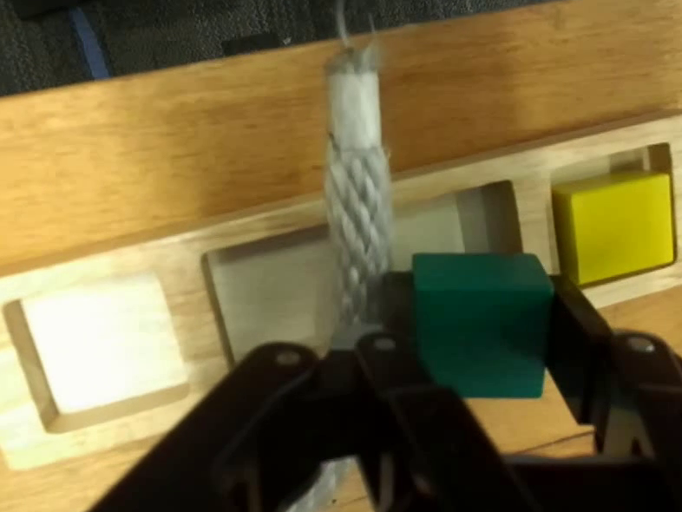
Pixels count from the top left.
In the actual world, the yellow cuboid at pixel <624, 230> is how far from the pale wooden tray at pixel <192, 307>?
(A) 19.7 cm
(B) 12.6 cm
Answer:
B
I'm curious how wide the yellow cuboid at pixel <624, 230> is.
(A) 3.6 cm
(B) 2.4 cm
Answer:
A
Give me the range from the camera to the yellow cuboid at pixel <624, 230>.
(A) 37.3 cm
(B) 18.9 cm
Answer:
B
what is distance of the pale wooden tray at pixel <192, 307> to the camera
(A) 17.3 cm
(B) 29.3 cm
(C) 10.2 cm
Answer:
A
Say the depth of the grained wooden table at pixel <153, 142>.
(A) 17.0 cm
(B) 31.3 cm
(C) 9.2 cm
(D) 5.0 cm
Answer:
A
